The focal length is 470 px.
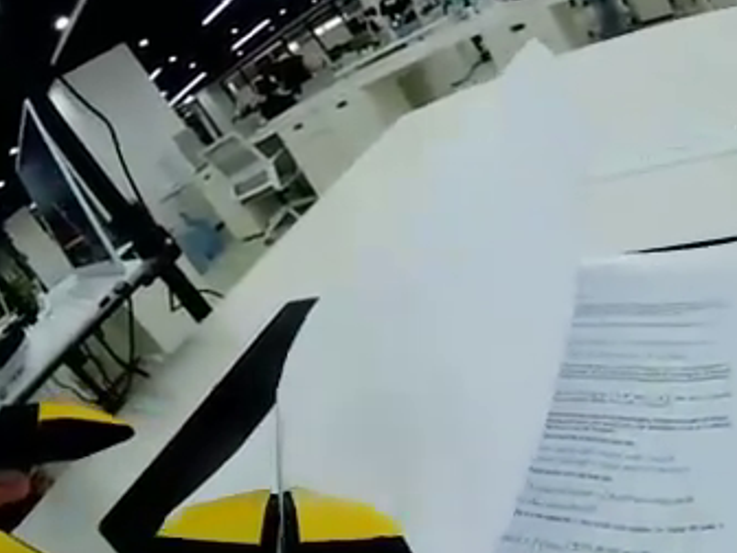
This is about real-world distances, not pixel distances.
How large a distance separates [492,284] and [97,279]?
512 mm

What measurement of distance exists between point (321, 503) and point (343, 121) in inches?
106.75

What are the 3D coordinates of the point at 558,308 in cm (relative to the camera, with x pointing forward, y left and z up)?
(28.1, -12.3, -1.9)

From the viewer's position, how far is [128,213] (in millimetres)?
619

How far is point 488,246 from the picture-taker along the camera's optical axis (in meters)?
0.406

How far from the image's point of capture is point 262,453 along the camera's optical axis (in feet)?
1.033

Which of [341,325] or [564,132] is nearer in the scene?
[341,325]

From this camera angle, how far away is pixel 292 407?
1.138ft

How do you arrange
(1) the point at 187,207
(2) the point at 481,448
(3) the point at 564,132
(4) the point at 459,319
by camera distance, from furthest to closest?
(1) the point at 187,207, (3) the point at 564,132, (4) the point at 459,319, (2) the point at 481,448

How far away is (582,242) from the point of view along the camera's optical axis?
33.6 cm

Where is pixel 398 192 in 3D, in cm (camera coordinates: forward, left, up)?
(65.3, -4.4, 11.9)

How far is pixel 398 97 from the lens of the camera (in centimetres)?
280.1

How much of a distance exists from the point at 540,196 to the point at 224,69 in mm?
5757

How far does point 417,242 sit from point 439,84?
10.571ft

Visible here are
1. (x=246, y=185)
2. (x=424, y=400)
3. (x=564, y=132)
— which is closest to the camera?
(x=424, y=400)

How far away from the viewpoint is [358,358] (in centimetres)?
35.8

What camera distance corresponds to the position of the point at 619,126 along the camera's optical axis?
0.457 m

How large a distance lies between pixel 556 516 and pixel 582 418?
0.054m

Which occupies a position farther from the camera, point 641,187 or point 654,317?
point 641,187

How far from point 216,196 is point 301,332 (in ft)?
10.970

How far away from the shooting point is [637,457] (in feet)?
0.560

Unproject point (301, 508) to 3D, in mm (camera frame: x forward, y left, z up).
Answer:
(92, 13, -51)

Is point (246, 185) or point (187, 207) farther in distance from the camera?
point (187, 207)
